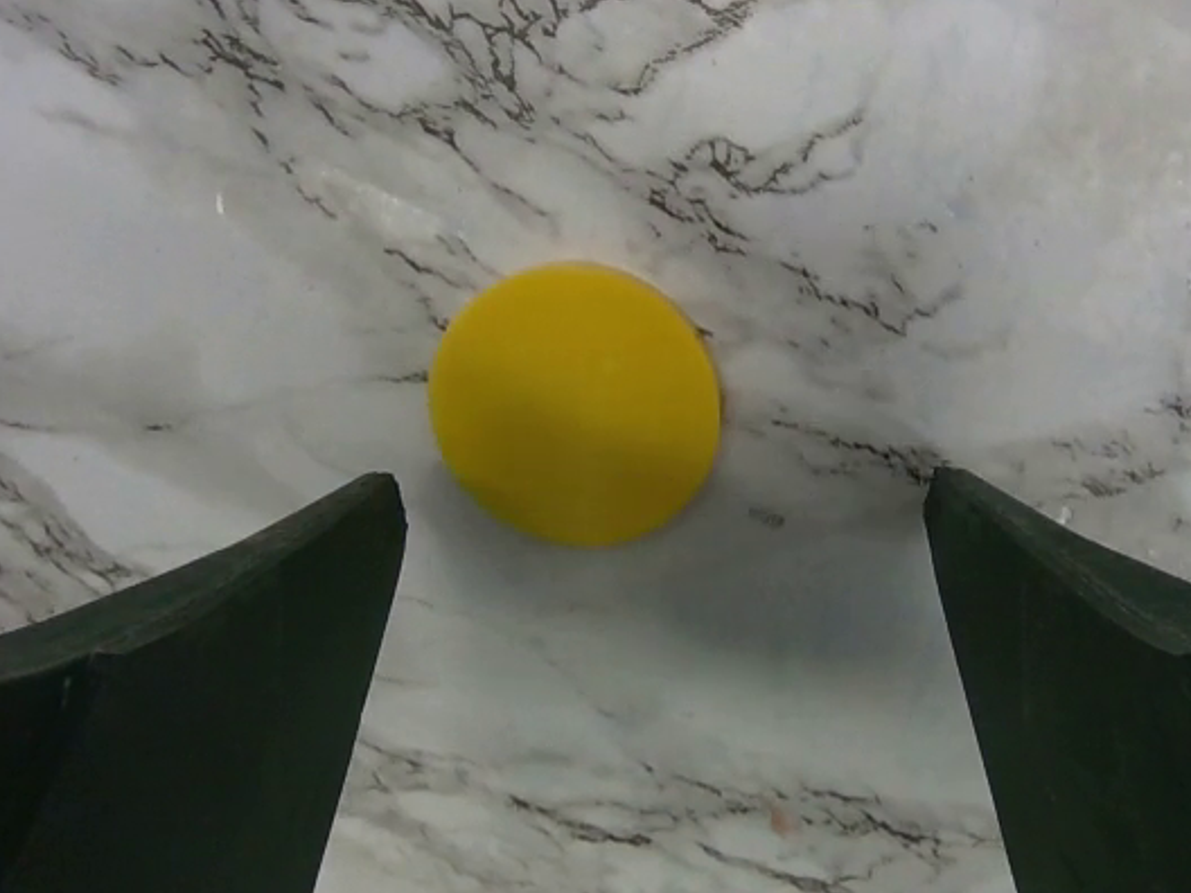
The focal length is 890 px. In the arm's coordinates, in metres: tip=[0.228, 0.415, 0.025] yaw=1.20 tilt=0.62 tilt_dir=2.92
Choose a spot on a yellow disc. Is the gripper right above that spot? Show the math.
Yellow disc: at (571, 379)
Where the gripper would land: (667, 483)
Gap right in the image ~ -0.017 m
Gap up in the image ~ 0.018 m
Image right, in the arm's axes = (cos(yaw), sin(yaw)) = (cos(1.20), sin(1.20)) = (0.362, 0.932)
Image up, in the arm's axes = (-sin(yaw), cos(yaw)) = (-0.932, 0.362)
Move = gap right * image right + gap up * image up = -0.017 * (0.362, 0.932) + 0.018 * (-0.932, 0.362) = (-0.023, -0.009) m
New position = tip + move = (0.228, 0.415) + (-0.023, -0.009) = (0.205, 0.406) m
Length of the move = sqrt((-0.023)**2 + (-0.009)**2) = 0.025 m
Lined up (within 0.02 m)? 0.025 >= 0.02, so no
